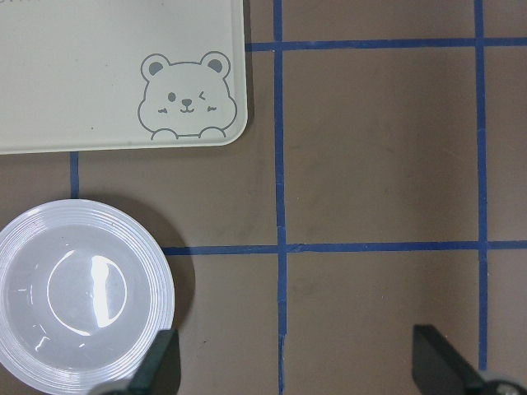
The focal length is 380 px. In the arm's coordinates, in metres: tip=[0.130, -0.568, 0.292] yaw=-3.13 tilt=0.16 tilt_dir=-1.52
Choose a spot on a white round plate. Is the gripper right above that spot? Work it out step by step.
White round plate: at (86, 285)
Spot straight below the gripper: (278, 258)
Gap right in the picture ≈ -0.227 m
Gap up in the picture ≈ -0.026 m
Picture right, in the arm's axes = (cos(yaw), sin(yaw)) = (cos(-3.13), sin(-3.13)) = (-1.000, -0.012)
Picture up, in the arm's axes = (-sin(yaw), cos(yaw)) = (0.012, -1.000)
Move = gap right × picture right + gap up × picture up = -0.227 × (-1.000, -0.012) + (-0.026) × (0.012, -1.000) = (0.227, 0.029) m
Goal = tip + move = (0.130, -0.568) + (0.227, 0.029) = (0.357, -0.539) m
Length of the move = √(0.227² + 0.029²) = 0.229 m
Lined up (within 0.02 m)? 0.229 ≥ 0.02, so no
